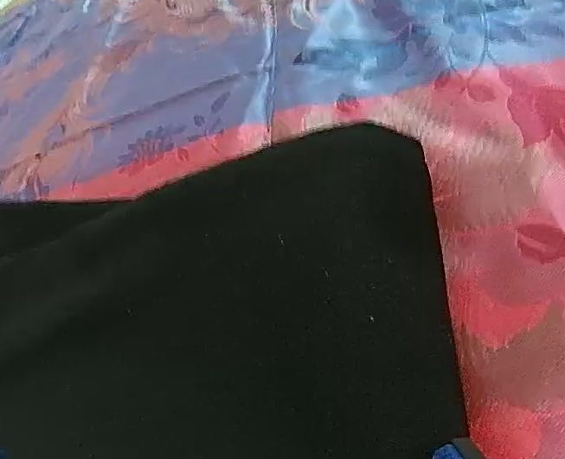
the spot at pixel (330,323) distance to camera: 160 millimetres
nearest pick (the spot at pixel (307,300), the spot at pixel (93,308)): the spot at pixel (307,300)
depth at the spot at pixel (556,188): 183 millimetres
the spot at pixel (478,54) observed depth: 261 millimetres
the spot at pixel (197,49) rearward offset from the spot at pixel (148,382): 229 millimetres
